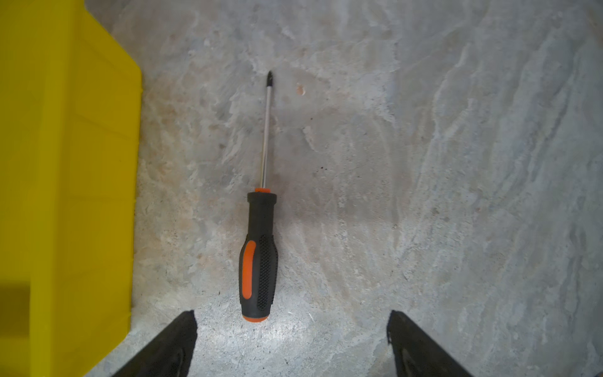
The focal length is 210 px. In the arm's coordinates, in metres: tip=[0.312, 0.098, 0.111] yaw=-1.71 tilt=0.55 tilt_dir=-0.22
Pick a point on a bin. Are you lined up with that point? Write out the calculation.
Bin: at (64, 163)
Where the gripper would land: (291, 263)
Error right in the picture ≈ -0.123 m
Error up in the picture ≈ 0.067 m
Picture right, in the arm's axes = (cos(yaw), sin(yaw)) = (cos(-1.71), sin(-1.71)) = (-0.139, -0.990)
Picture up, in the arm's axes = (-sin(yaw), cos(yaw)) = (0.990, -0.139)
Move = error right × picture right + error up × picture up = -0.123 × (-0.139, -0.990) + 0.067 × (0.990, -0.139) = (0.083, 0.112) m
New position = tip + move = (0.312, 0.098) + (0.083, 0.112) = (0.395, 0.210) m
Distance to move = √(0.083² + 0.112²) = 0.139 m
Lined up (within 0.02 m)? 0.139 ≥ 0.02, so no
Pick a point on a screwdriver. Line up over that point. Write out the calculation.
Screwdriver: at (259, 248)
Where the gripper would land: (291, 263)
Error right in the picture ≈ -0.025 m
Error up in the picture ≈ 0.017 m
Picture right, in the arm's axes = (cos(yaw), sin(yaw)) = (cos(-1.71), sin(-1.71)) = (-0.139, -0.990)
Picture up, in the arm's axes = (-sin(yaw), cos(yaw)) = (0.990, -0.139)
Move = error right × picture right + error up × picture up = -0.025 × (-0.139, -0.990) + 0.017 × (0.990, -0.139) = (0.020, 0.022) m
New position = tip + move = (0.312, 0.098) + (0.020, 0.022) = (0.332, 0.120) m
Distance to move = √(0.020² + 0.022²) = 0.030 m
Lined up already (within 0.02 m)? 0.030 ≥ 0.02, so no
